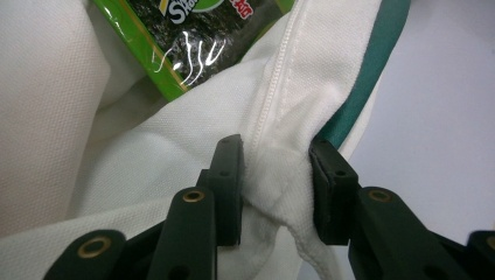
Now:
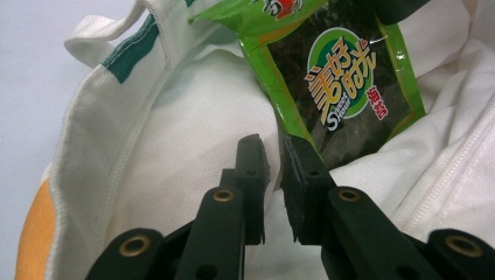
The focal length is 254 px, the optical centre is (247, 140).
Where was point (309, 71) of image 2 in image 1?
out of view
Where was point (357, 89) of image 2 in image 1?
out of view
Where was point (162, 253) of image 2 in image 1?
on the gripper
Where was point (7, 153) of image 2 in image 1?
out of view
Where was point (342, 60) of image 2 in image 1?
out of view
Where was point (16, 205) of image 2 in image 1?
out of view
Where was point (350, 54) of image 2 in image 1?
out of view
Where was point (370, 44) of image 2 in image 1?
out of view
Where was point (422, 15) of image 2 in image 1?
out of view
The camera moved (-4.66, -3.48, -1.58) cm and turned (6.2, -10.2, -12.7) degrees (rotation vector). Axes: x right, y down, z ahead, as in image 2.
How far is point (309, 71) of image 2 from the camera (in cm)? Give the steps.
In image 1: out of view, so can't triangulate
Estimated depth ≈ 13.7 cm
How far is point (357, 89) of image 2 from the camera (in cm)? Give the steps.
In image 1: out of view, so can't triangulate
Estimated depth ≈ 15.3 cm
